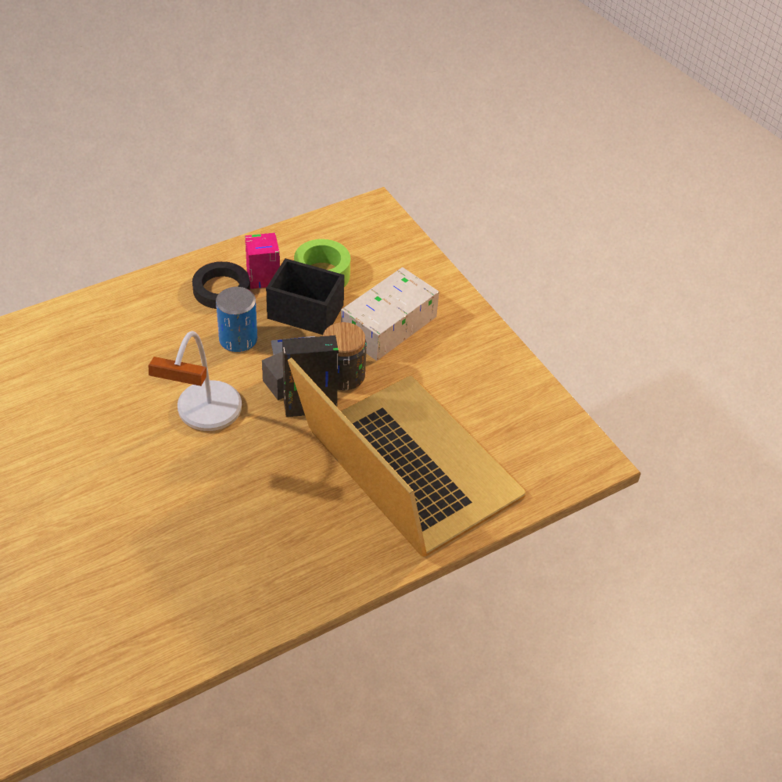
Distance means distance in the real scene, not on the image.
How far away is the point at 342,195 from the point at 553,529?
1.463 metres

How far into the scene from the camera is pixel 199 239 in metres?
3.949

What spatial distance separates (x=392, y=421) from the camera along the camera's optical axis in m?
2.260

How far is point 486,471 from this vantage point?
219.4 centimetres

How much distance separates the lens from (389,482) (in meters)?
1.972

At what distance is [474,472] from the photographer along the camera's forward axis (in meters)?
2.191

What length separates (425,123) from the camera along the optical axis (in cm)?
442.0

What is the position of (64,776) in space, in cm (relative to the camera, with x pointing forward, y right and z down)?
(274.1, -72.2, 85.4)

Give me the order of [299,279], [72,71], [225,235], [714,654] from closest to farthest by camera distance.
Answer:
[299,279], [714,654], [225,235], [72,71]

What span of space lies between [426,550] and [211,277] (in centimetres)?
78.1

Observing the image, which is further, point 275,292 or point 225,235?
point 225,235

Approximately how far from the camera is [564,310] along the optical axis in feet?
12.505

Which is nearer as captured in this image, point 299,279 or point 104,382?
point 104,382

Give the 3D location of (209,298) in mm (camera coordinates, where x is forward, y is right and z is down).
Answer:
(2436, -356, -182)

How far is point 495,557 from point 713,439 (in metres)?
0.765

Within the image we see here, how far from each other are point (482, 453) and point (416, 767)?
0.940 m

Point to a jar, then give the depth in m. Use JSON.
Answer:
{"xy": [349, 354], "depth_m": 2.250}

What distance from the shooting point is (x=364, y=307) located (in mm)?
2373

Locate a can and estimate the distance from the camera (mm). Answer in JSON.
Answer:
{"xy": [237, 319], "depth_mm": 2305}
